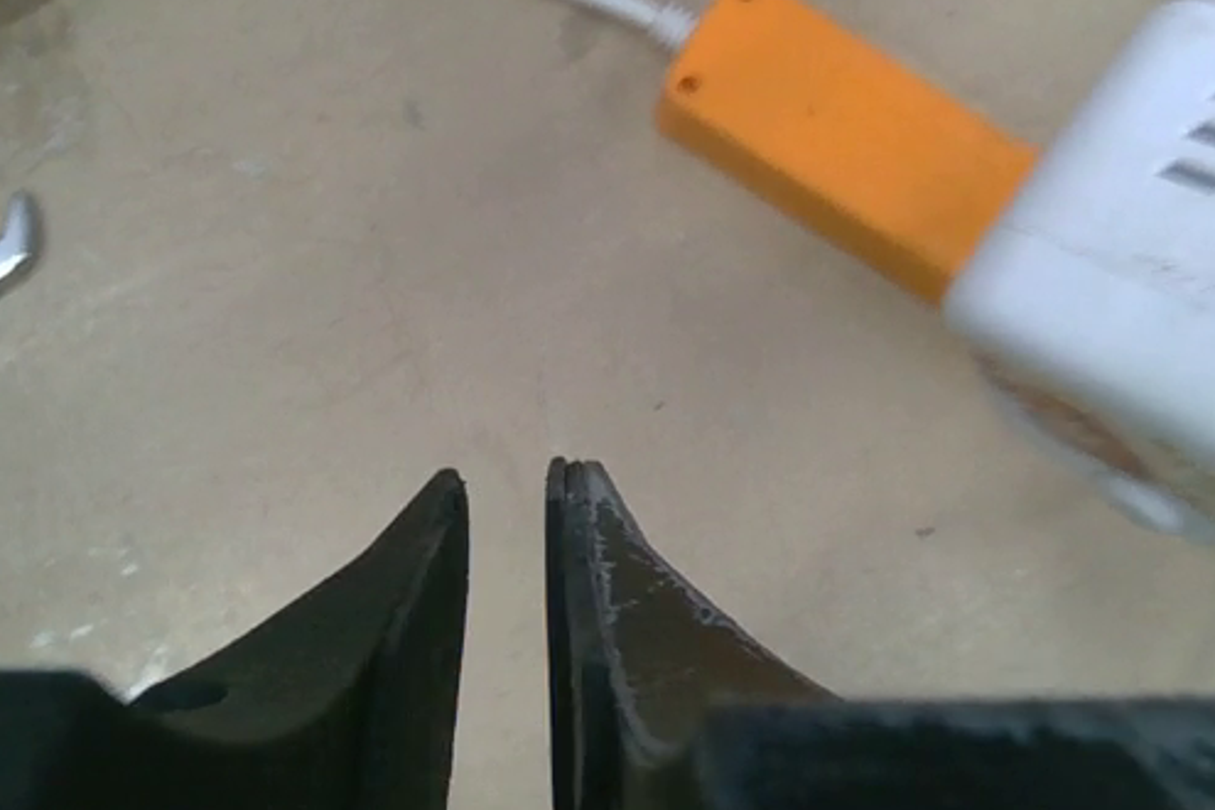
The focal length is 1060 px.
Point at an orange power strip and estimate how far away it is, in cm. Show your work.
Pixel: (840, 136)
Endpoints: (788, 214), (887, 59)
Apparent size = √((887 − 788)² + (214 − 59)²) = 184 px
Real size ≈ 5.5 cm
Depth = focal length × real size / apparent size = 1060 × 5.5 / 184 = 31.7 cm
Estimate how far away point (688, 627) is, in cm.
9.1
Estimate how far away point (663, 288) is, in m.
0.33
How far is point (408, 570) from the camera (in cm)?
10.3
